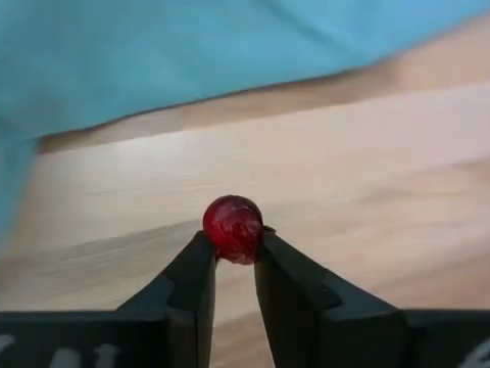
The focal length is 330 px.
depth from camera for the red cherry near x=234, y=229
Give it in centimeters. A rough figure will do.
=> 10 centimeters or so.
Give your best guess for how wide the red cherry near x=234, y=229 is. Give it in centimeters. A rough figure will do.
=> My estimate is 2 centimeters.
